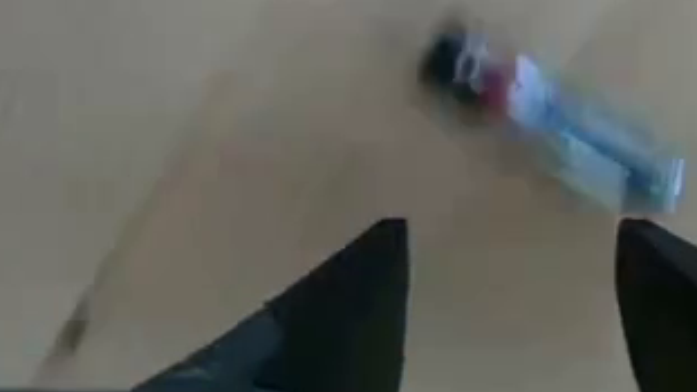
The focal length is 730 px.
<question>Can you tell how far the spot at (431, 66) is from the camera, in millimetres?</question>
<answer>114 millimeters</answer>
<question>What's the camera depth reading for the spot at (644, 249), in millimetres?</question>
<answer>87 millimeters</answer>
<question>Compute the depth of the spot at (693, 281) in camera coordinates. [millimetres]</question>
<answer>77 millimeters</answer>
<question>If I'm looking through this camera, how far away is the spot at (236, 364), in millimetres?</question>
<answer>66 millimeters</answer>
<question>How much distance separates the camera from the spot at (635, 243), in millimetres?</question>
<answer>91 millimeters</answer>
